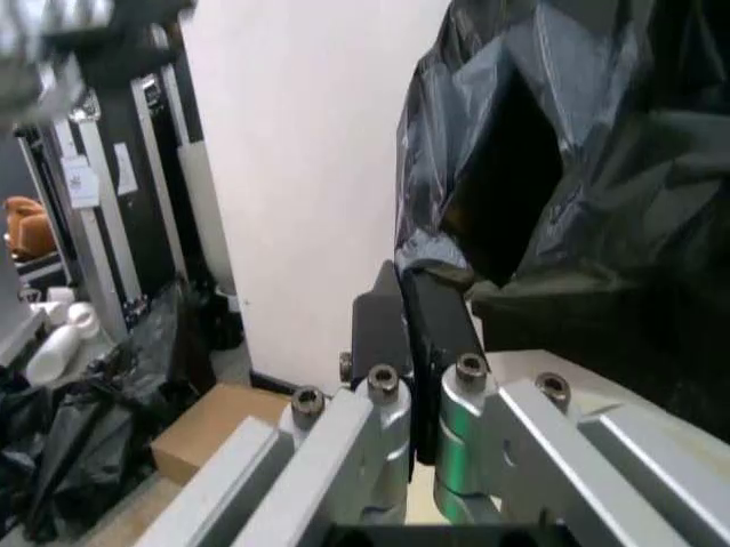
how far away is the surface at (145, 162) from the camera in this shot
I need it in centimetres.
111.1 centimetres or so.
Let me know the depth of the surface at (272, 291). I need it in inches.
Close to 31.5 inches.
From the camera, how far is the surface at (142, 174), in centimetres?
Estimated at 110.6 centimetres.
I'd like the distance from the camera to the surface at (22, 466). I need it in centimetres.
Roughly 75.1 centimetres.
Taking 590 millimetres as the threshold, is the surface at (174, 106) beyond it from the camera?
yes
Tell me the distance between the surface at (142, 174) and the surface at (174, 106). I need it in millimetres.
I get 296 millimetres.
